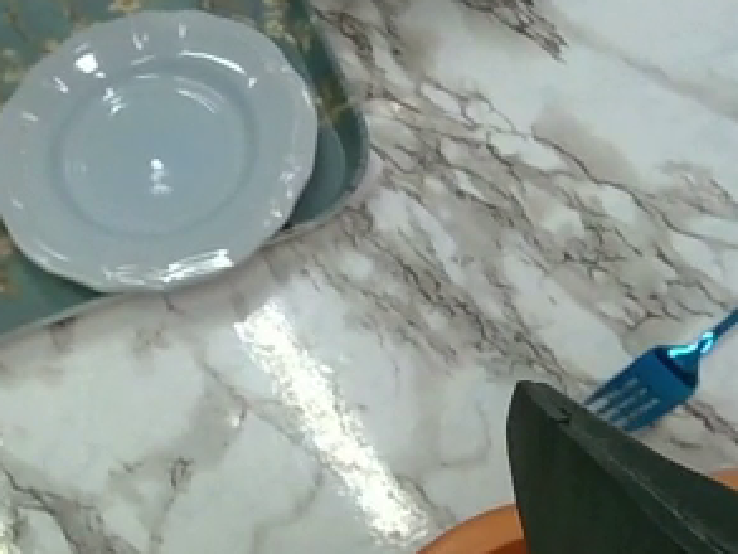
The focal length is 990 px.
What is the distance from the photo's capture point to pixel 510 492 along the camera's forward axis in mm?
390

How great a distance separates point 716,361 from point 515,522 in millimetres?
224

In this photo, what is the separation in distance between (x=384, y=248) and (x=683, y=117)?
5.98 inches

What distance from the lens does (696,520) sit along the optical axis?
0.093 meters

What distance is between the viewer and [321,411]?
40.7 cm

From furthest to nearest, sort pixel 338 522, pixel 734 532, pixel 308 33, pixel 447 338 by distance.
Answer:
pixel 308 33
pixel 447 338
pixel 338 522
pixel 734 532

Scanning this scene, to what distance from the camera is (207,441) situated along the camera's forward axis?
402 millimetres

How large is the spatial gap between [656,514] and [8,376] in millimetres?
371

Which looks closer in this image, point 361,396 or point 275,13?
point 361,396

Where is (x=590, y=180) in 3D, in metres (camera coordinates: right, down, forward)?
(0.098, -0.043, 0.452)

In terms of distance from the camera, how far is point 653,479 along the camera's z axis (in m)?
0.104

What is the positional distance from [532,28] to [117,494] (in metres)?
0.293

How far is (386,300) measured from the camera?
42.8 centimetres

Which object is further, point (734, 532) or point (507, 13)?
point (507, 13)

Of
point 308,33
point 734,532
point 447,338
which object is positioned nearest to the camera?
point 734,532

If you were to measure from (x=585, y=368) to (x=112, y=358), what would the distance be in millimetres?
199

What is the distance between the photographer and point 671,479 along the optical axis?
10.5 centimetres

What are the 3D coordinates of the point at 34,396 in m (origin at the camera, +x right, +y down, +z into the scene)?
(-0.144, 0.051, 0.412)

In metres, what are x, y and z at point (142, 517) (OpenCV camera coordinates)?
(-0.091, 0.096, 0.389)

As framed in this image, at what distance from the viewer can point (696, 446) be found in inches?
15.62

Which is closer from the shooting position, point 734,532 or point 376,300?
point 734,532

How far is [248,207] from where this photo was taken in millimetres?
424

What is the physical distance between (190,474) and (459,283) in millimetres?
139
